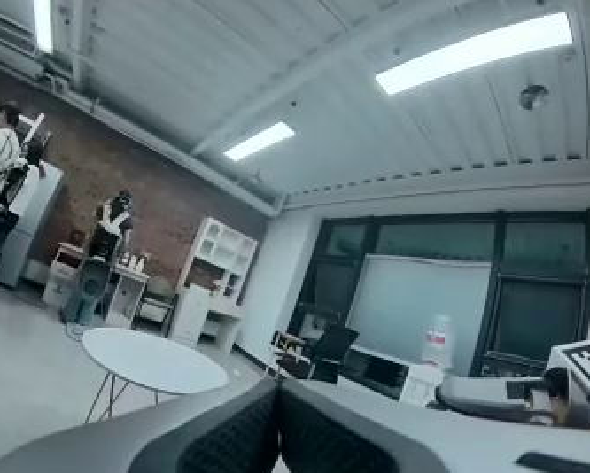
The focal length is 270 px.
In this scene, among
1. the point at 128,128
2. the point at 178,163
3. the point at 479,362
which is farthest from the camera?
the point at 178,163

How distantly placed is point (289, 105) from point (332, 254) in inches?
93.09

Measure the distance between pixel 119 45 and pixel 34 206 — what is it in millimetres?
2051

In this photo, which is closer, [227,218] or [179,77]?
[179,77]

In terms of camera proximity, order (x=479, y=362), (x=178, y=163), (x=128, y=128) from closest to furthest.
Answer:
(x=479, y=362), (x=128, y=128), (x=178, y=163)

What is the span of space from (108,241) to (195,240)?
1684 millimetres

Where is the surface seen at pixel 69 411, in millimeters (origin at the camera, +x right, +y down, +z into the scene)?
(-1244, 970, 1023)

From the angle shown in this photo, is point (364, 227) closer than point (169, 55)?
No

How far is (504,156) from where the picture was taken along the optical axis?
2313mm

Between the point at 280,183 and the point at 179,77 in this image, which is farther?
the point at 280,183

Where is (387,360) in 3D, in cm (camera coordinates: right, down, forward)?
(111.0, 146.0, 292.7)

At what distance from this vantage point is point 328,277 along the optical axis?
4.135 meters

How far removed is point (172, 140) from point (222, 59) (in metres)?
2.230

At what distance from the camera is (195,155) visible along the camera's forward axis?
397.8 centimetres

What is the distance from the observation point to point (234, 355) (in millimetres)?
3965

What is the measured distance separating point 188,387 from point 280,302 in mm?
3473

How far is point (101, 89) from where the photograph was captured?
3.083 m

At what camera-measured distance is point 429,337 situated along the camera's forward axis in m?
2.175

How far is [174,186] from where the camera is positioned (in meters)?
4.031

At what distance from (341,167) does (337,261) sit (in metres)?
1.400

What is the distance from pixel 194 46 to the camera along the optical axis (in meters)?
2.193

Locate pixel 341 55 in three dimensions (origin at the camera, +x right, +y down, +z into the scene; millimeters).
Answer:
(347, -1318, 1763)

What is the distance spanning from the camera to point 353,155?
3.225 meters
